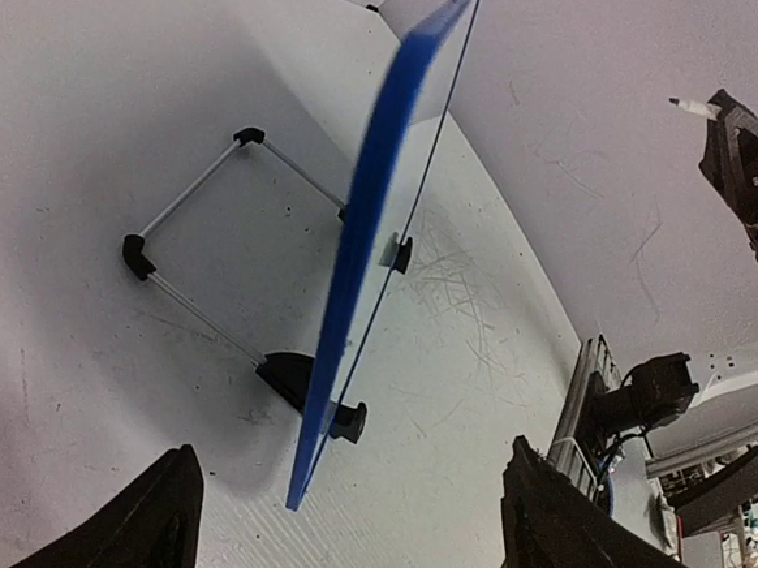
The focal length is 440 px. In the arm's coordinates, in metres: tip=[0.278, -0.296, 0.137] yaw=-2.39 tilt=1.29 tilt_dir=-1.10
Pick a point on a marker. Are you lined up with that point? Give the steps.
Marker: at (709, 111)
Where the gripper would land if it went straight down: (155, 502)
Offset right in the picture ≈ 0.161 m
Offset up in the picture ≈ 0.181 m
Picture right, in the arm's axes = (cos(yaw), sin(yaw)) = (cos(-2.39), sin(-2.39)) = (-0.731, -0.683)
Picture up, in the arm's axes = (-sin(yaw), cos(yaw)) = (0.683, -0.731)
Move = offset right * picture right + offset up * picture up = 0.161 * (-0.731, -0.683) + 0.181 * (0.683, -0.731) = (0.006, -0.242) m
Target = tip + move = (0.278, -0.296) + (0.006, -0.242) = (0.284, -0.538) m
Length of the move = sqrt(0.006^2 + (-0.242)^2) = 0.242 m
Lined up (within 0.02 m)? 0.242 >= 0.02, so no
